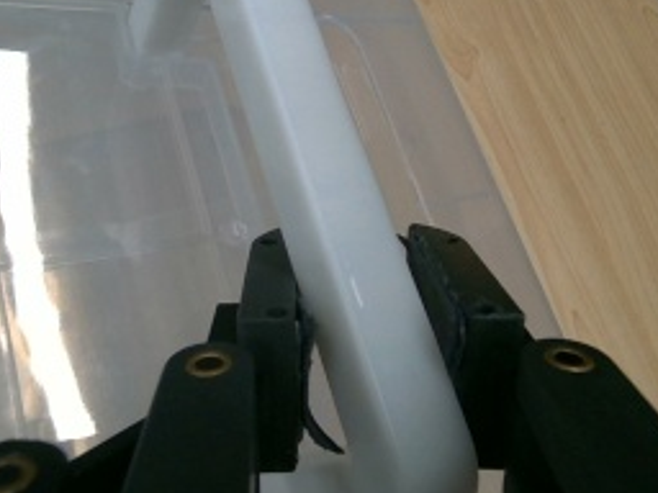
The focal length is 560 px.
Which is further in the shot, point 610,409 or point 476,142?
point 476,142

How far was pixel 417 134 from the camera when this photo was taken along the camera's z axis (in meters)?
0.374

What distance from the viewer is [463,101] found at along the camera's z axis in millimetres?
387

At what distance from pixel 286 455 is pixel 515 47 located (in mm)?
398

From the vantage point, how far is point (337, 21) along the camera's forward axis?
39.2 centimetres

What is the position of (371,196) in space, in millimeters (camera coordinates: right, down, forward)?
(7, -8, 91)

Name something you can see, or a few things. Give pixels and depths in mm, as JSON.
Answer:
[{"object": "white handle", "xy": [327, 245], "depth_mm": 86}]

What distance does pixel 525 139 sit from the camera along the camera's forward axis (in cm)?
38.5

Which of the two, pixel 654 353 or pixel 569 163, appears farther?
pixel 569 163

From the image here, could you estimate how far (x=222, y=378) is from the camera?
68 mm

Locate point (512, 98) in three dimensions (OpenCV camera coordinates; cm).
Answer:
(12.9, -10.4, 39.4)

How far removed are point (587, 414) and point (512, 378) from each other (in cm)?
1.8

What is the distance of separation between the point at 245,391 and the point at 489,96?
1.212 feet

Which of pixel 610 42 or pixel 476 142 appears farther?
pixel 610 42

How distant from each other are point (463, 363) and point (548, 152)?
0.342m

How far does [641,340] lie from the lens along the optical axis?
1.164ft

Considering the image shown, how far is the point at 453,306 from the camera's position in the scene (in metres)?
0.082

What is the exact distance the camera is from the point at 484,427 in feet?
0.272
